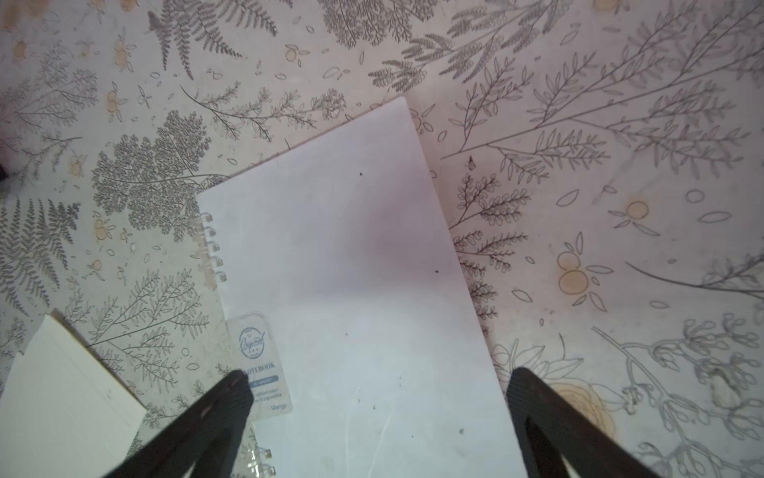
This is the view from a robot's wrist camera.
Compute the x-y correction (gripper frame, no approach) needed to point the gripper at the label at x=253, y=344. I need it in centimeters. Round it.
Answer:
left by 8 cm and down by 5 cm
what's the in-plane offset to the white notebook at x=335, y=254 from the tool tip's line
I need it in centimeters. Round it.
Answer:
left by 3 cm and up by 0 cm
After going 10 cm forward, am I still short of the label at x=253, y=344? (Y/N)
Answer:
N
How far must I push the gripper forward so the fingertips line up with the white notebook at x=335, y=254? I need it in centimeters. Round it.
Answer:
approx. 8 cm
